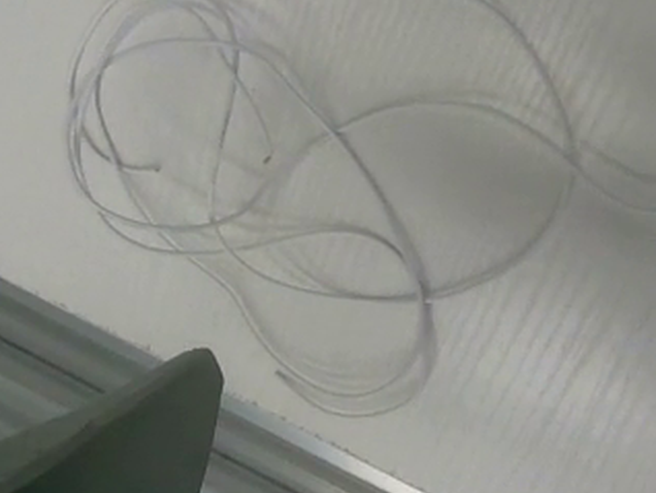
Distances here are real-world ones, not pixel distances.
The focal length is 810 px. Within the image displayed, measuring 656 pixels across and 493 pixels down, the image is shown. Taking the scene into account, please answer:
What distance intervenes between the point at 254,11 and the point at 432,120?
6.7cm

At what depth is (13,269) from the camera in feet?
1.04

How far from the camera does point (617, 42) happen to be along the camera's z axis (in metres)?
0.22

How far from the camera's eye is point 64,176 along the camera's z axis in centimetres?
30.2

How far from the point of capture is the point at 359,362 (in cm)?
27.2

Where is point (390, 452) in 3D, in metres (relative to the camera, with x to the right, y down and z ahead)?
(0.022, 0.071, 0.275)

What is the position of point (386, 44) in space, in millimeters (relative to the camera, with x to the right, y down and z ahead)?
(19, -62, 249)

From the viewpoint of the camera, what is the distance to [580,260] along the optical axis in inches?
9.39

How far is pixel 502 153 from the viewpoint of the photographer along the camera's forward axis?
9.52 inches

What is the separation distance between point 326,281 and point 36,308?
118 millimetres

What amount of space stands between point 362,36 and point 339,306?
8.7 cm

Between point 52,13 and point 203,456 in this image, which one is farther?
point 52,13

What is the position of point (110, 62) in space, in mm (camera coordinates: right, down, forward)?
(-72, -61, 286)

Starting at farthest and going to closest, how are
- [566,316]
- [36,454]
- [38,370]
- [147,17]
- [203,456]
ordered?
[38,370] → [147,17] → [566,316] → [203,456] → [36,454]

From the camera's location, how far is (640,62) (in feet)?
0.73

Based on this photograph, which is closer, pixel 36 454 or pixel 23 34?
pixel 36 454

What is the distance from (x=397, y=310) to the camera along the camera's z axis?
10.39 inches

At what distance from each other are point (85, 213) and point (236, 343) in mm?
71

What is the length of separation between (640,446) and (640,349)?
0.03m

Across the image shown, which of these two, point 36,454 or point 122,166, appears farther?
point 122,166

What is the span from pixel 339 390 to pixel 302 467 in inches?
1.38

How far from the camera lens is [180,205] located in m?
0.29

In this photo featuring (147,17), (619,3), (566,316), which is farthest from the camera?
(147,17)
